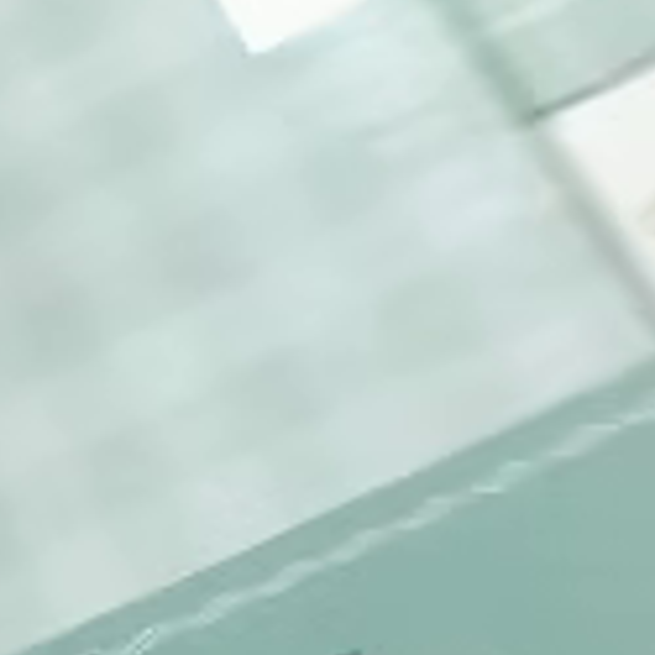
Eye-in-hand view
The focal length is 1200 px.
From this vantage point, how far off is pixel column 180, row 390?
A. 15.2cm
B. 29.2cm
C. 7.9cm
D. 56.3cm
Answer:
D.
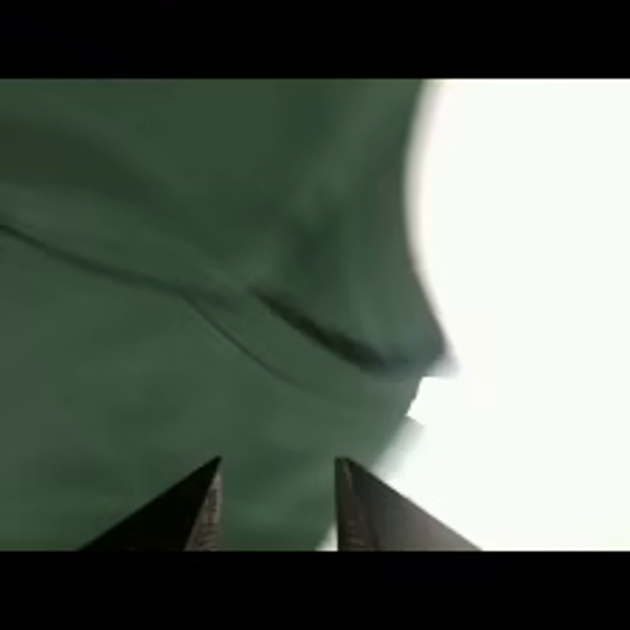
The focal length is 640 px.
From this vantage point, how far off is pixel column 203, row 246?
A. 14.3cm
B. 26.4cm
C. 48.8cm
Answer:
B.
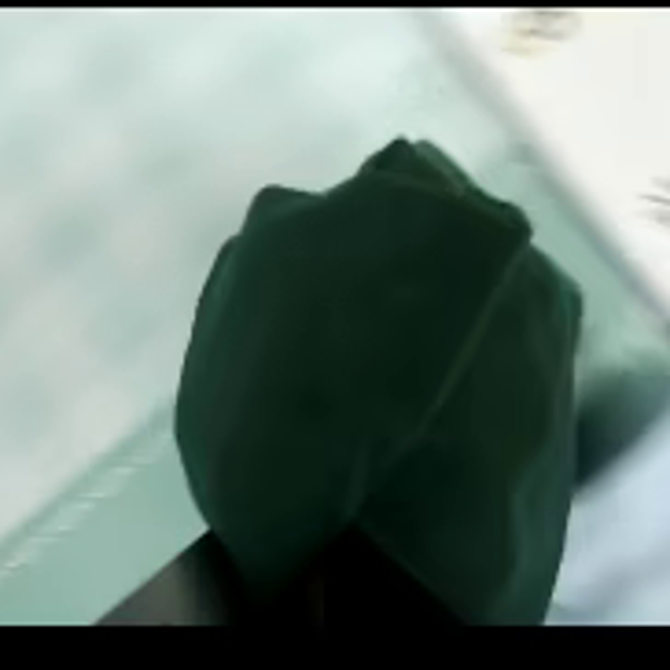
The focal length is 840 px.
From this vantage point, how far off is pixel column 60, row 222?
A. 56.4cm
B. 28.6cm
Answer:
A.
